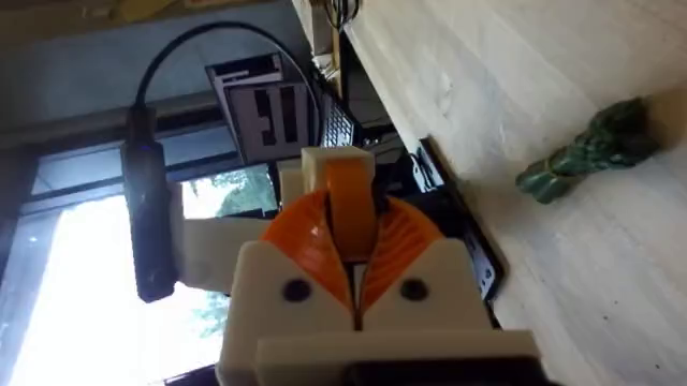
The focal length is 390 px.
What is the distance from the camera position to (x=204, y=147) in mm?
3884

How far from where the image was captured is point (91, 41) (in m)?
3.311

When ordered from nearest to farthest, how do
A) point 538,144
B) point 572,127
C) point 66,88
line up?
point 572,127 < point 538,144 < point 66,88

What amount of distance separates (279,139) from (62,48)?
316.2 cm

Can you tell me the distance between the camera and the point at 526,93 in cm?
30.8

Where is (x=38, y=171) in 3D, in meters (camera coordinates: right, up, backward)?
(-3.065, 0.166, -3.875)

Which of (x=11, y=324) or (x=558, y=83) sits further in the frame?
(x=11, y=324)

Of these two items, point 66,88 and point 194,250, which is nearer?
point 194,250

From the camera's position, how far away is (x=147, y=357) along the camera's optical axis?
3189 millimetres

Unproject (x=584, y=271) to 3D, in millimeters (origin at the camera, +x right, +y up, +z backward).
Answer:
(169, -60, -281)

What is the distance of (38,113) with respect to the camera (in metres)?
3.658

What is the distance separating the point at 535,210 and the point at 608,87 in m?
0.119

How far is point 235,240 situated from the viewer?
33.5 centimetres

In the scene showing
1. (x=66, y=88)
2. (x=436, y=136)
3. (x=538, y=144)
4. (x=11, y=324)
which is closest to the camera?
(x=538, y=144)

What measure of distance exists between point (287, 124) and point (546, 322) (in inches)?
39.49

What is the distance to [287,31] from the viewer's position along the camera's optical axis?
330.9 centimetres

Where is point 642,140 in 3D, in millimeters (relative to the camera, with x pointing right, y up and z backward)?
(157, 25, -208)

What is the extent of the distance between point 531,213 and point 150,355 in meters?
3.633

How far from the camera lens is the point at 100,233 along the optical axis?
3.769 m

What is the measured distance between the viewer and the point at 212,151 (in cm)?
391.6

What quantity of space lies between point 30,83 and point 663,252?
4499 millimetres

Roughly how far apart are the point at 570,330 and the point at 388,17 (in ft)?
1.500

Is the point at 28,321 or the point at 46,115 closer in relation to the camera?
the point at 28,321
